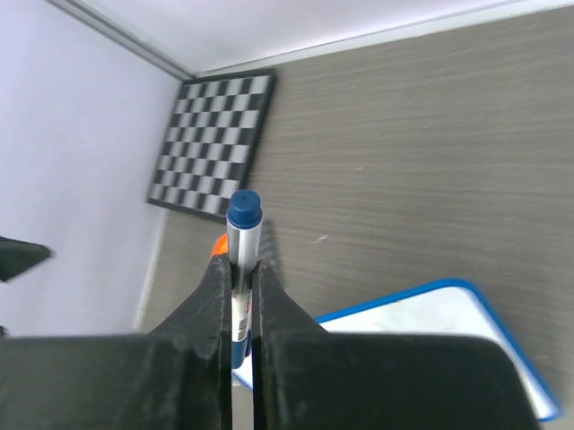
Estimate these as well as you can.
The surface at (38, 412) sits 1.1 inches from the camera.
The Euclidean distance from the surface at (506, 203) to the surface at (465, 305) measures 8.4 inches.
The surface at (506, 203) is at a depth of 18.9 inches.
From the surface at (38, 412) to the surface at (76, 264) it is 35.4 inches.
